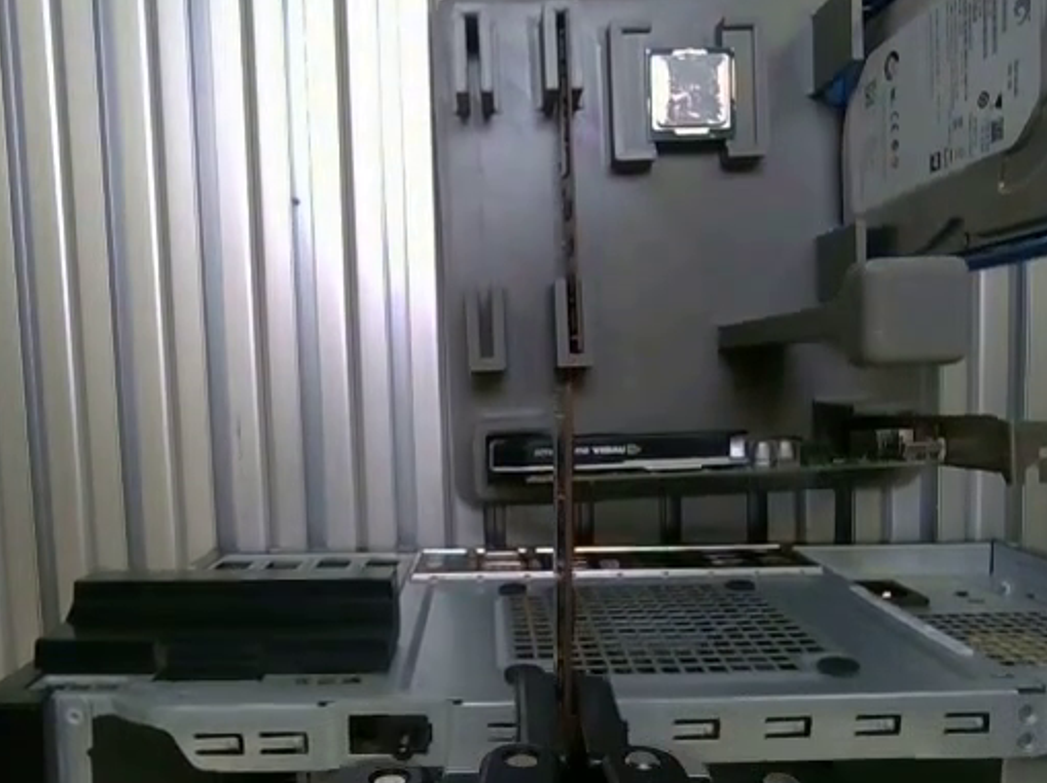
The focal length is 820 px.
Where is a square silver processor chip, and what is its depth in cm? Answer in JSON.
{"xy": [690, 79], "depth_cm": 32.5}
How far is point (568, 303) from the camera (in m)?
0.332
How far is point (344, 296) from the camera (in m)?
0.348
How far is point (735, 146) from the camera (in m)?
0.330
